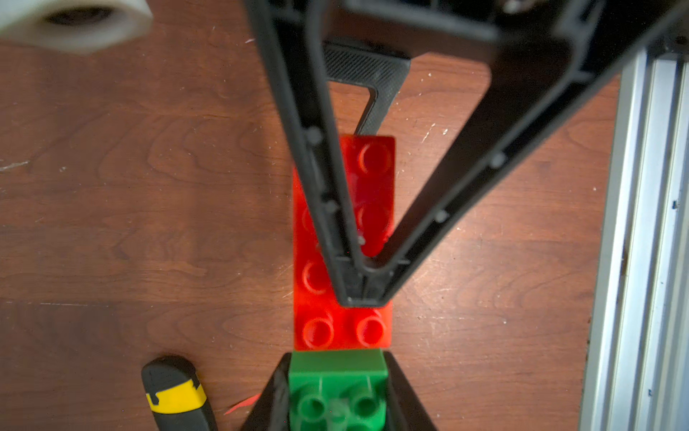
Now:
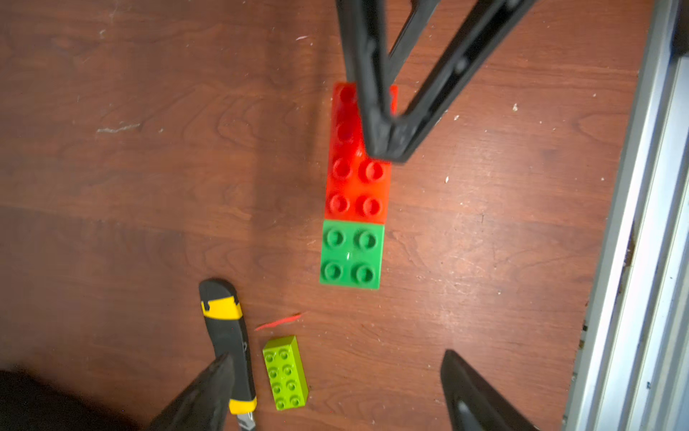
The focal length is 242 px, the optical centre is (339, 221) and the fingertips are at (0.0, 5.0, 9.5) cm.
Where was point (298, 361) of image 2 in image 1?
out of view
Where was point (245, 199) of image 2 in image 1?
[196, 250]
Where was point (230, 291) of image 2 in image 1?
[186, 374]
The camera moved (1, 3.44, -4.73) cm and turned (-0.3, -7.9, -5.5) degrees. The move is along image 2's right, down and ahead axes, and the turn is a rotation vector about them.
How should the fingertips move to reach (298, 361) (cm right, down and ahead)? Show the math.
In image 1: out of view, so can't triangulate
Depth ≈ 26.7 cm
Right of the camera ≈ -4.6 cm
Down from the camera ≈ 14.4 cm
From the fingertips = (right, down, depth) − fingertips = (-4.6, 14.4, 26.7) − (0.0, 5.0, 9.5) = (-4.6, 9.4, 17.2) cm
Would closing now pinch that exact spot? no
